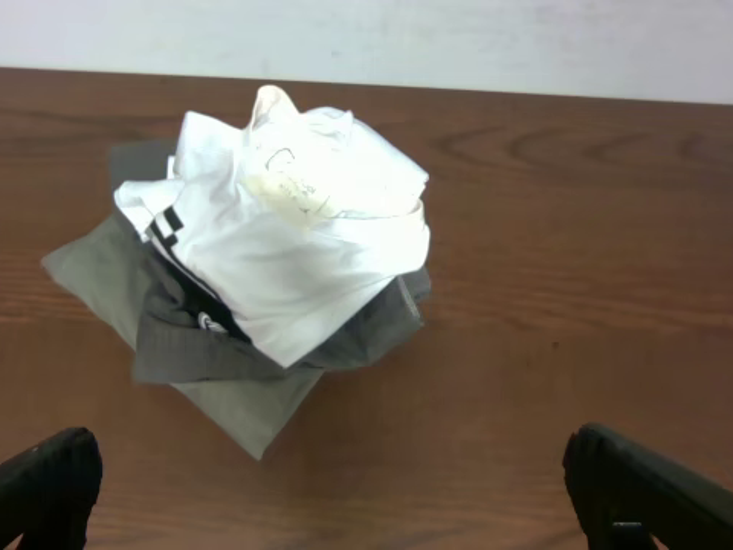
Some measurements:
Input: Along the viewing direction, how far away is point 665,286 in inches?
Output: roughly 22.3 inches
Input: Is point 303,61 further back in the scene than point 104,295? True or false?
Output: true
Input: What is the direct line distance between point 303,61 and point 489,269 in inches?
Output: roughly 13.6 inches
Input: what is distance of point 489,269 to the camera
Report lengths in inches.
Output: roughly 21.6 inches
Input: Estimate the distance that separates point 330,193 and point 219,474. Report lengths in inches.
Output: roughly 10.0 inches
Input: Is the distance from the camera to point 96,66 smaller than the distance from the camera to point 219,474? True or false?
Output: false
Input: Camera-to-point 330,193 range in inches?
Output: roughly 15.8 inches
